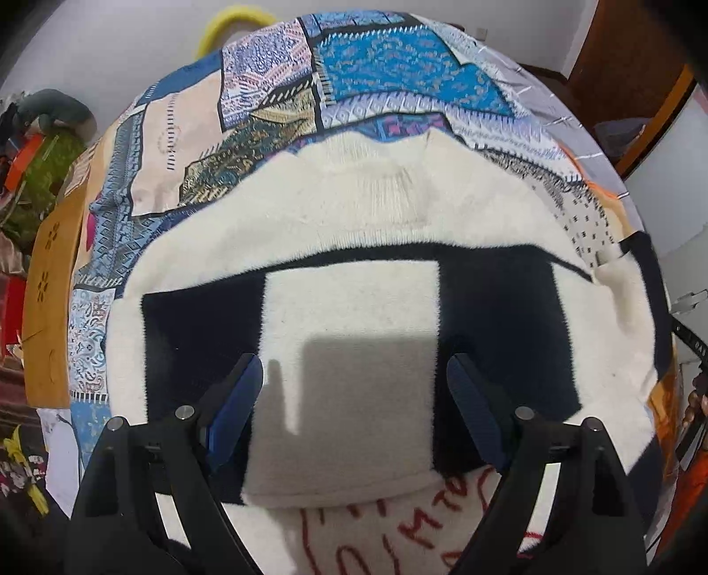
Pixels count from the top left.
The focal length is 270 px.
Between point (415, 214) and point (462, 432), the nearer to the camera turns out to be point (462, 432).
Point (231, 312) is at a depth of 153 mm.
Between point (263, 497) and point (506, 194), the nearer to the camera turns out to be point (263, 497).
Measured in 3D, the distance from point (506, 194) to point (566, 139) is 326 mm.
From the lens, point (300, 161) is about 179 mm away.
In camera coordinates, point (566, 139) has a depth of 301 mm.
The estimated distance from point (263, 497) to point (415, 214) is 187 mm.
